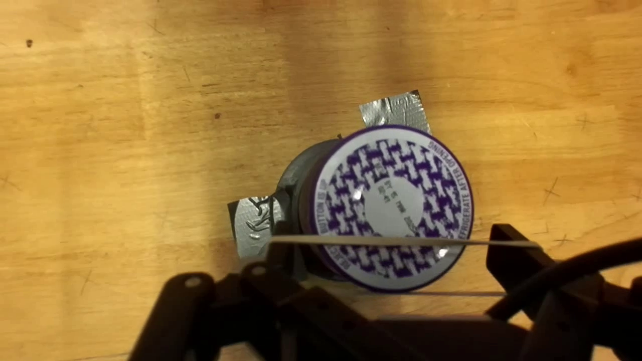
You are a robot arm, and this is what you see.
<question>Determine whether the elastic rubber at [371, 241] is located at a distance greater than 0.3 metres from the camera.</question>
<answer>No.</answer>
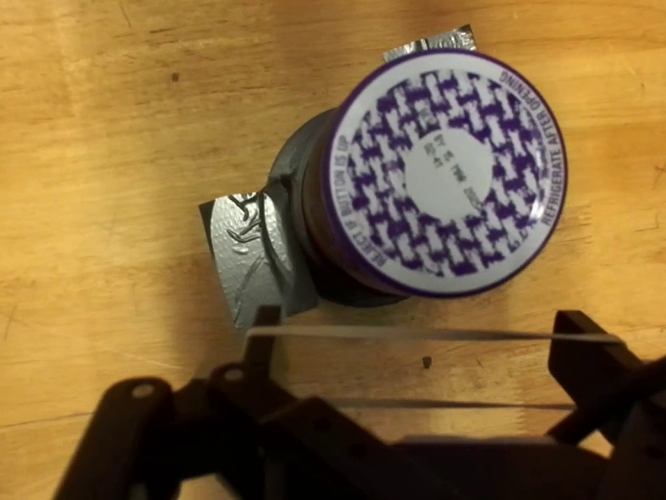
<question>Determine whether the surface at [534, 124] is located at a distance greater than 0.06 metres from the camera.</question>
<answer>Yes.</answer>
